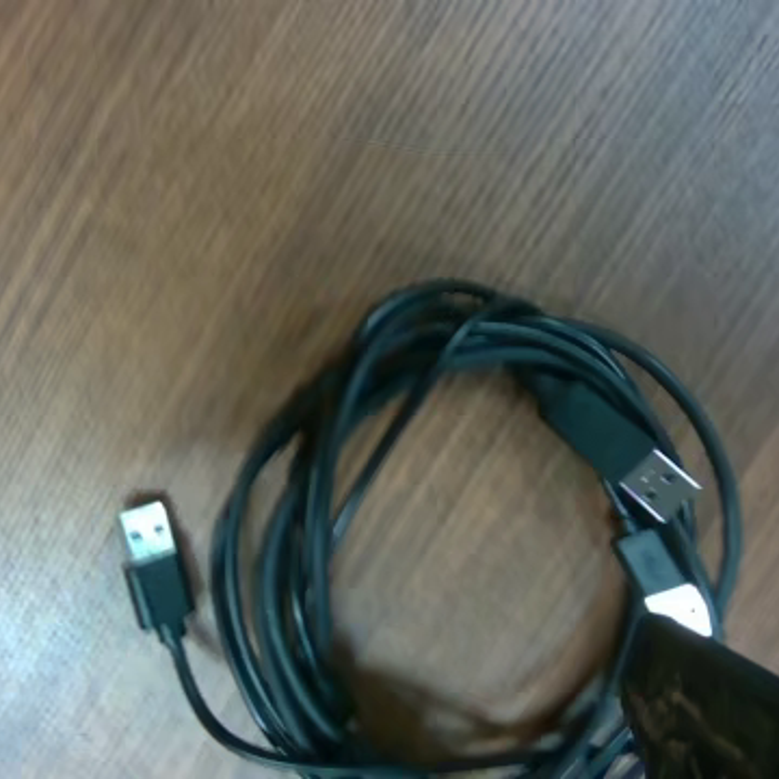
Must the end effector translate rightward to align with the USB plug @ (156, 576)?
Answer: No.
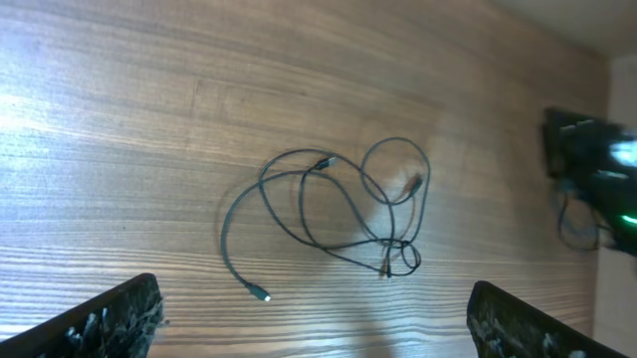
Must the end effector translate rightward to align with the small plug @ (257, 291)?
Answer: No.
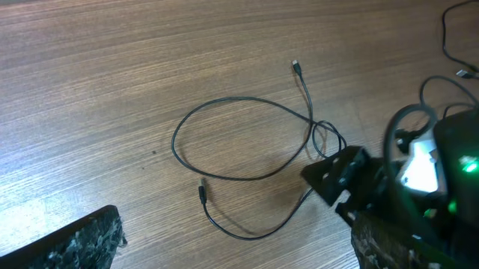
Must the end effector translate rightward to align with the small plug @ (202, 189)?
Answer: No.
